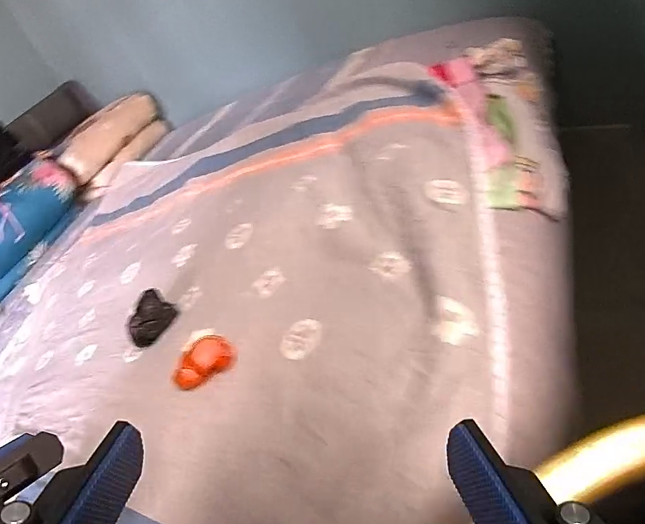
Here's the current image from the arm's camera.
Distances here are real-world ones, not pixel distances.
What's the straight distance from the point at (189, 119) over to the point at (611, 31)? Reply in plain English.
Close to 1947 mm.
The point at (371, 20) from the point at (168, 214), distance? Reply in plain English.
About 1100 mm.
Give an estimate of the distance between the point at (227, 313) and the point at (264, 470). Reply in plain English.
239 mm
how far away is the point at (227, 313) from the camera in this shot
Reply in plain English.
Somewhere near 521 mm.
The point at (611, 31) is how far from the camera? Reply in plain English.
I'd estimate 1059 mm.
